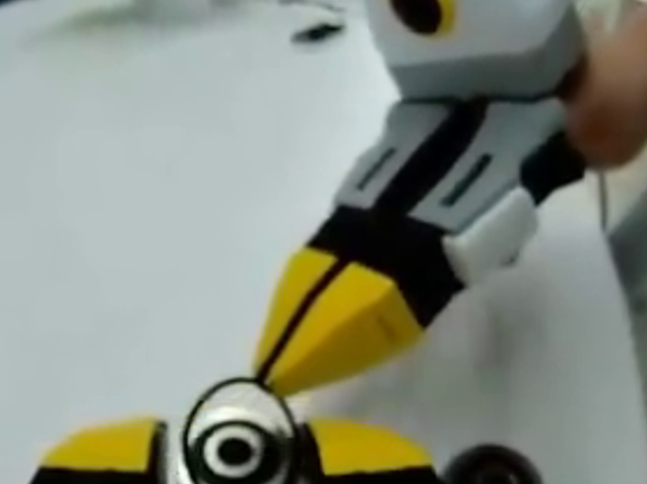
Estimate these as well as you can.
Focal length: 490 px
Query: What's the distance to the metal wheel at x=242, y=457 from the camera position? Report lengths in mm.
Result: 156 millimetres
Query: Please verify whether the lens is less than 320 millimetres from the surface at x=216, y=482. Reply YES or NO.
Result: YES
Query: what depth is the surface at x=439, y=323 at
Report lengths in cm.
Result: 24.3 centimetres
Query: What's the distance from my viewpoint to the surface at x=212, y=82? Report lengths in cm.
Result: 48.8 centimetres
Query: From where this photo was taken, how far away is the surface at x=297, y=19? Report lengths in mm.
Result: 750 millimetres
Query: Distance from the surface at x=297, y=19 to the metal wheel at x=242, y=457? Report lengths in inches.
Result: 29.0 inches
